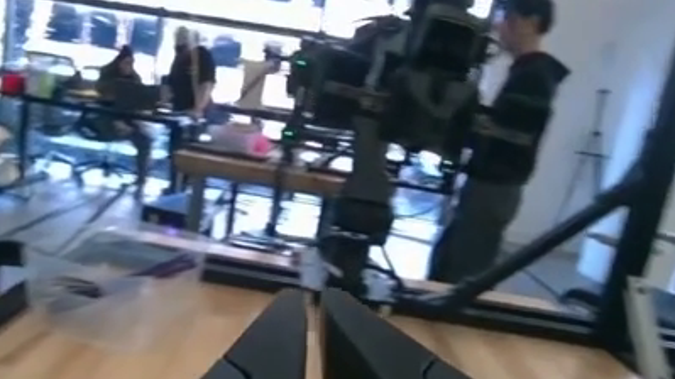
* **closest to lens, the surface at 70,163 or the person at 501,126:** the person at 501,126
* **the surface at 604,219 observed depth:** 76.4 cm
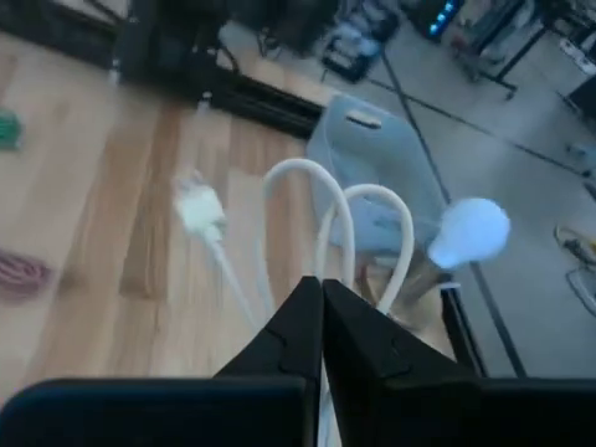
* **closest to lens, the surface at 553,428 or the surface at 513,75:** the surface at 553,428
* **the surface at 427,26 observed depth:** 491.2 cm
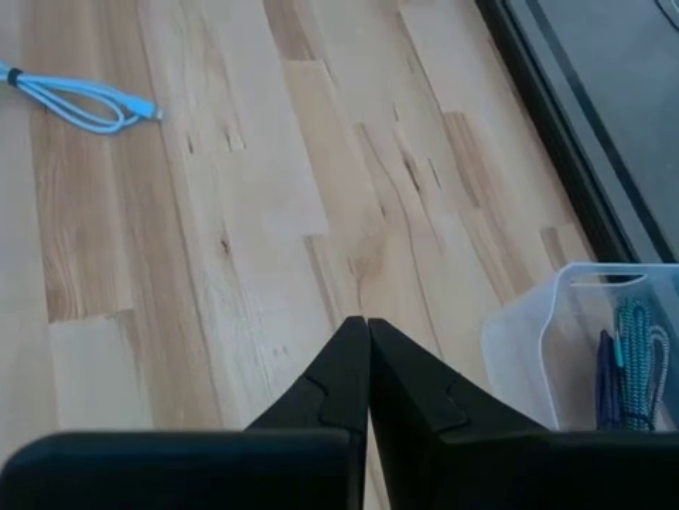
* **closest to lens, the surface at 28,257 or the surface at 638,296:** the surface at 28,257
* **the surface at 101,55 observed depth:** 31.1 cm
